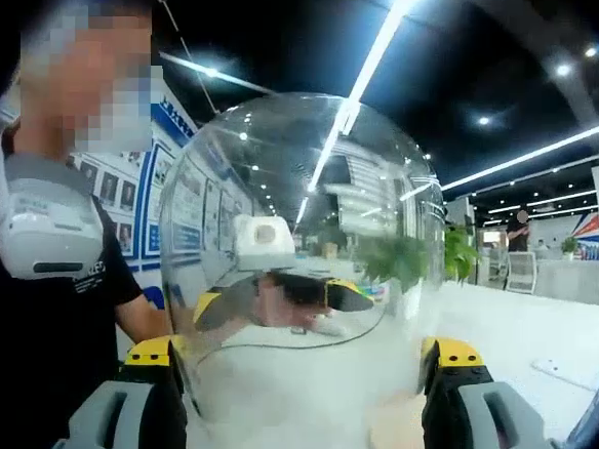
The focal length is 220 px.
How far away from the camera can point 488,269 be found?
114.53 inches

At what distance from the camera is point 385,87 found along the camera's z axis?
2115 millimetres

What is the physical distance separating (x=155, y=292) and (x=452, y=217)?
510.9 centimetres

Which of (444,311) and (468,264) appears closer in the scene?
(468,264)

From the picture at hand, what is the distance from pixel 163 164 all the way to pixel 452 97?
343.9cm

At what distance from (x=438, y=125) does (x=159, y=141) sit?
11.562 ft

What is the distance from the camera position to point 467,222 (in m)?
2.994

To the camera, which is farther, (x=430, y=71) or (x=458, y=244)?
(x=430, y=71)

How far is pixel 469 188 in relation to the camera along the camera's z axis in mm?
3704

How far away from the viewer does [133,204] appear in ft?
4.666

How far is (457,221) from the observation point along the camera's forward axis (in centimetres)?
357.3

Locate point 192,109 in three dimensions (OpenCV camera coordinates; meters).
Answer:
(-1.413, -1.537, 2.324)

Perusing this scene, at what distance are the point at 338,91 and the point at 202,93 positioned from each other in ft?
5.644

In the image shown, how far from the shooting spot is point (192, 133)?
248.5 cm

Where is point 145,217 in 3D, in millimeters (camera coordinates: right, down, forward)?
(-1396, -77, 1606)

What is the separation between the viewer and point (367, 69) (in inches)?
62.98

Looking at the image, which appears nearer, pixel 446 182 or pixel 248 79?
pixel 248 79
